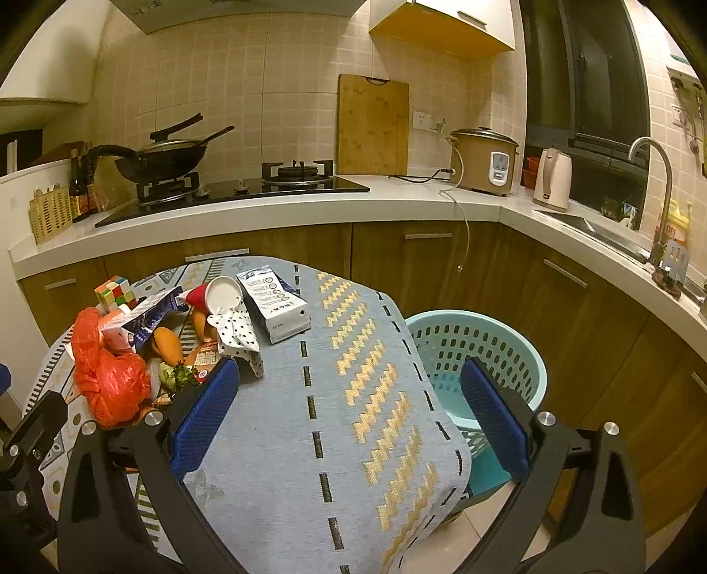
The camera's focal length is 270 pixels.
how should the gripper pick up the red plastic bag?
Pinch a gathered fold near the top and lift slowly, since the thin plastic can slip or tear.

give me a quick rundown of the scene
It's a kitchen with a curved white counter holding a stove, a rice cooker, a kettle and a sink. In front is a table with a grey-blue patterned cloth and a pile of mixed items on its left side, including a puzzle cube and boxes. Two gripper arms with blue pads reach in from the bottom, and a plastic basket sits to the right of the table.

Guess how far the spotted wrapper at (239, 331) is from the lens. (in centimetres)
About 25.1 cm

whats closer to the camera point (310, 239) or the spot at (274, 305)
The spot at (274, 305)

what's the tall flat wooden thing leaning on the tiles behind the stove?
a cutting board

